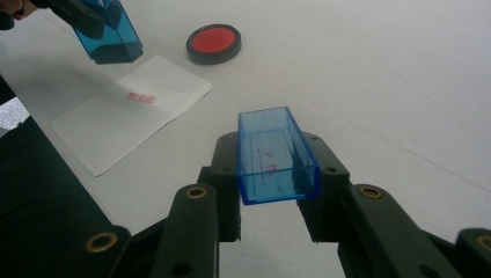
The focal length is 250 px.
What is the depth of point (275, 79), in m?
0.275
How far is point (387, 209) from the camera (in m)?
0.063
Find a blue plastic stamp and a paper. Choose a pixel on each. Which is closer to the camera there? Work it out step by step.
Blue plastic stamp: at (277, 163), depth ≈ 8.4 cm
Paper: at (103, 130), depth ≈ 25.8 cm
Compare the depths: 8.4 < 25.8
Answer: blue plastic stamp
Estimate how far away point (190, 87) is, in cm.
28.2
